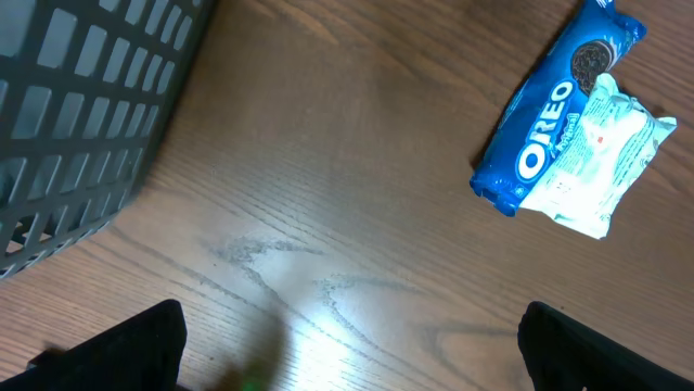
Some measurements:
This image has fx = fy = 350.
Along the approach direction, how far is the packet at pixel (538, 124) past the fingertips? 8.5 inches ahead.
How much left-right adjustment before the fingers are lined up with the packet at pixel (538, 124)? From here, 6.2 inches to the right.
